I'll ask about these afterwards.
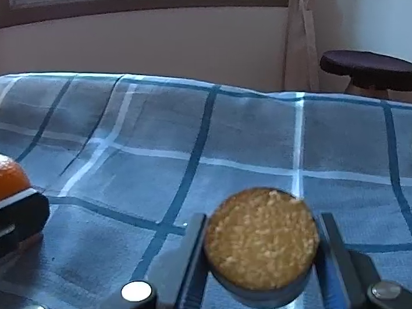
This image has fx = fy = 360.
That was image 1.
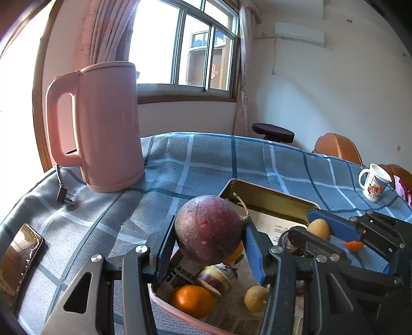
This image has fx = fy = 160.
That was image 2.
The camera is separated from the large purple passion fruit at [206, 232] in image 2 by 4 inches.
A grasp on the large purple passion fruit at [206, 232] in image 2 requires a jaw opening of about 2 inches.
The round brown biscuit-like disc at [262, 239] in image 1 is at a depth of 4 inches.
